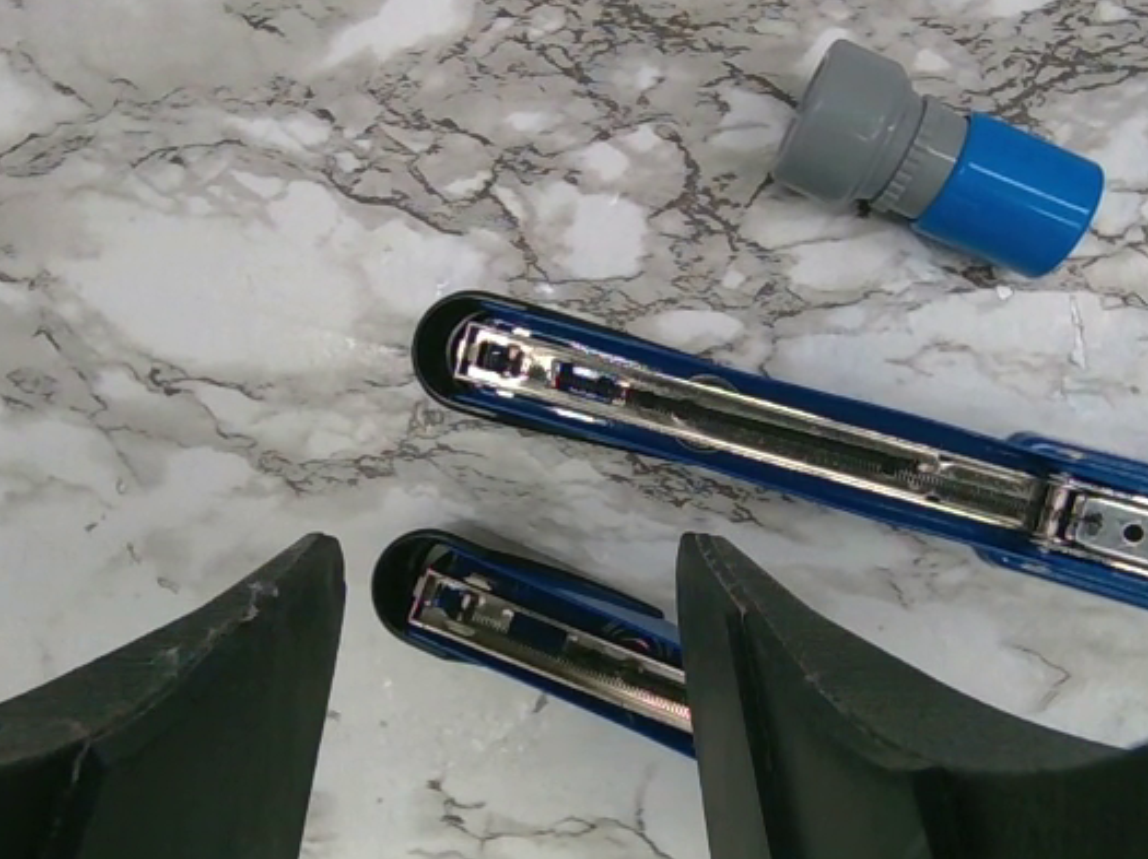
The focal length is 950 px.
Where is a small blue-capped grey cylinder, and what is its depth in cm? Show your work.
Location: (991, 193)
Endpoints: (800, 106), (1088, 226)
Size in the image = √((1088 − 800)² + (226 − 106)²) = 312 px
Actual size ≈ 6.6 cm
Depth = focal length × actual size / size in the image = 950 × 6.6 / 312 = 20.1 cm
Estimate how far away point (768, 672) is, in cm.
9.2
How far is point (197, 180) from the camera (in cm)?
24.1
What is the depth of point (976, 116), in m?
0.199
